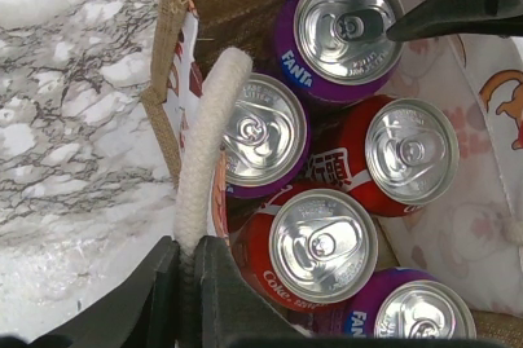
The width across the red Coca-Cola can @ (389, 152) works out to 66 millimetres.
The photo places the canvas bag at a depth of 257 millimetres.
